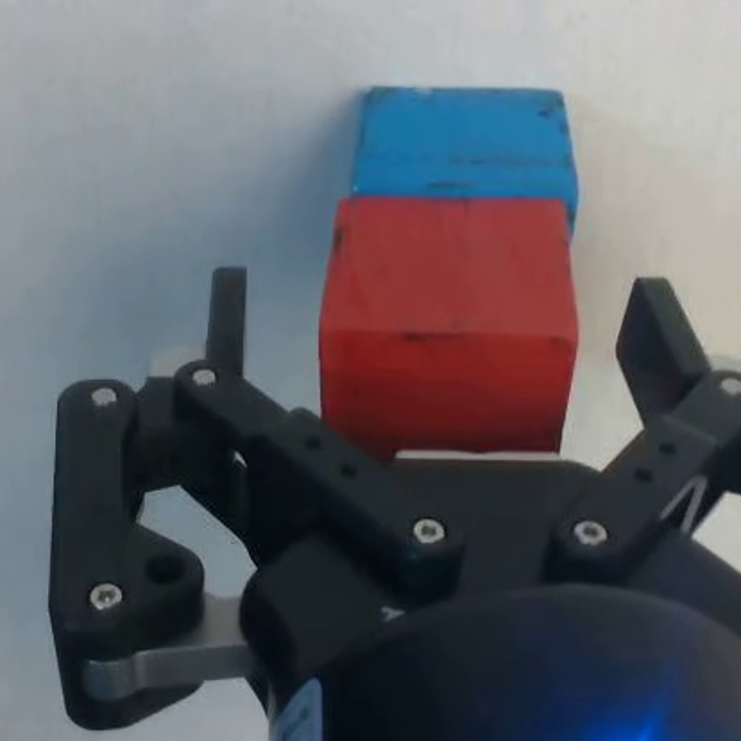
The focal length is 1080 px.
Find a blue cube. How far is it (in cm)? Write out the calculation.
Location: (457, 144)
Endpoints: (361, 129), (574, 159)
Span in the image = sqrt((574 - 361)^2 + (159 - 129)^2) = 215 px
True span ≈ 4.9 cm
Distance = focal length * true span / span in the image = 1080 * 4.9 / 215 = 24.6 cm
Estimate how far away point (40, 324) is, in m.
0.336
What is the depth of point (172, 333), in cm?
33.4
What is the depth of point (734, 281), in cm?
30.3
